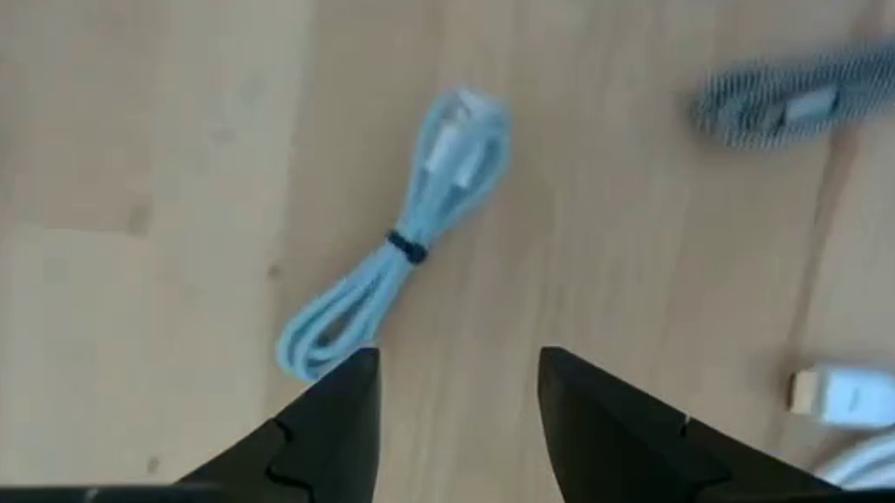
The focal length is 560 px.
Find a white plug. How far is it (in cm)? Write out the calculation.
Position in the image: (854, 395)
Opposite edges: (868, 428), (874, 368)
Size in pixels = sqrt((874 - 868)^2 + (428 - 368)^2) = 60 px
True size: about 2.1 cm
Depth = focal length * true size / size in pixels = 560 * 2.1 / 60 = 19.6 cm
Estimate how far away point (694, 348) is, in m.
0.204
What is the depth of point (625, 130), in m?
0.196
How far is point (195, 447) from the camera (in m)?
0.206
